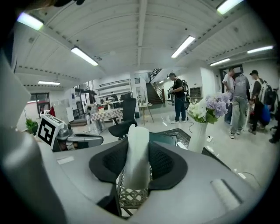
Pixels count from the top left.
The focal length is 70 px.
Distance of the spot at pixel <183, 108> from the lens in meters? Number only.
2.05
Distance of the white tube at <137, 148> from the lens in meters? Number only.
0.08
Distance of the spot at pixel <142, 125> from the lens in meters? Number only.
2.44
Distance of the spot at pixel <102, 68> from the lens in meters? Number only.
2.84
